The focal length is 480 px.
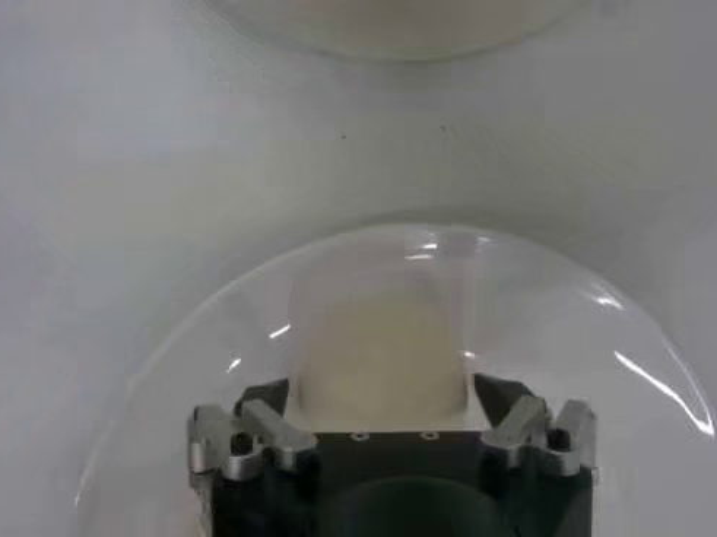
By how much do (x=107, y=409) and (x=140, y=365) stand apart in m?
0.026

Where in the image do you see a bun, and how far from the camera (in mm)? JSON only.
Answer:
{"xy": [373, 350], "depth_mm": 231}

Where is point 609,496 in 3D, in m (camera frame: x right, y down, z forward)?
(0.127, 0.115, 0.238)

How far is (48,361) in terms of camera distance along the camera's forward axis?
0.230 meters

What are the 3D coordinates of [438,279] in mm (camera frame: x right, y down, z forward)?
(38, 5, 229)

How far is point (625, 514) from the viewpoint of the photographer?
238mm

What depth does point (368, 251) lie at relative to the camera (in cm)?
22.4

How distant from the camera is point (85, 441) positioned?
0.753 feet

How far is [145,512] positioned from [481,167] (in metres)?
0.232

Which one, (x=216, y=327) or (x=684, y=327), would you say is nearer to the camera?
(x=216, y=327)

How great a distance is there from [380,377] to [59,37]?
230 mm

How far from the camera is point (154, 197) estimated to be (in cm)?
23.7

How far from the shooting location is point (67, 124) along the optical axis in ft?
0.774

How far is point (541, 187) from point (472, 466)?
0.510 feet

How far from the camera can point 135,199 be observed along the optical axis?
236mm

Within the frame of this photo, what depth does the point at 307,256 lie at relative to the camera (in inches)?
8.70

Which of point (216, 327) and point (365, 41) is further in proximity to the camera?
point (365, 41)

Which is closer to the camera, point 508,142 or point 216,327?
point 216,327
